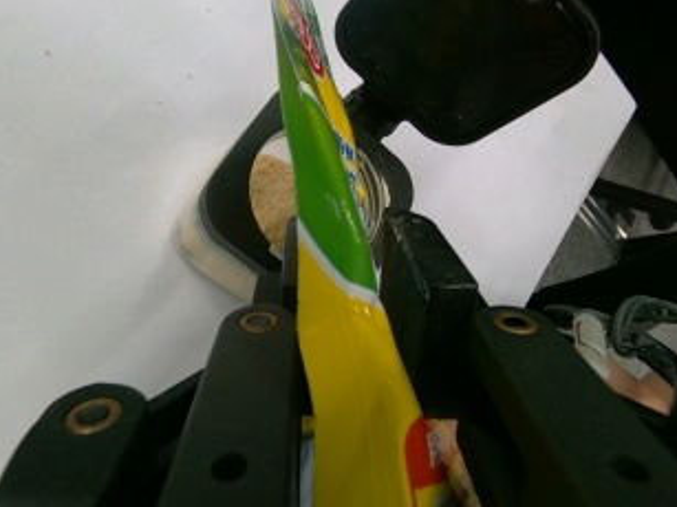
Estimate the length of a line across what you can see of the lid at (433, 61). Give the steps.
True size: about 8.5 cm
Edge pixels: (347, 61), (592, 61)
Size in the image = 592 - 347 = 245 px
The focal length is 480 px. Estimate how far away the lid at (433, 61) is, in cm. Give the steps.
Distance from the camera = focal length * true size / size in the image = 480 * 8.5 / 245 = 16.7 cm
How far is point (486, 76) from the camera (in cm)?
16.8
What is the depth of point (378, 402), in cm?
7.1
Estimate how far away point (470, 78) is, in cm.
17.2
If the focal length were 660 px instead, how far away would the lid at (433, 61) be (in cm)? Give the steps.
Distance from the camera = focal length * true size / size in the image = 660 * 8.5 / 245 = 22.9 cm
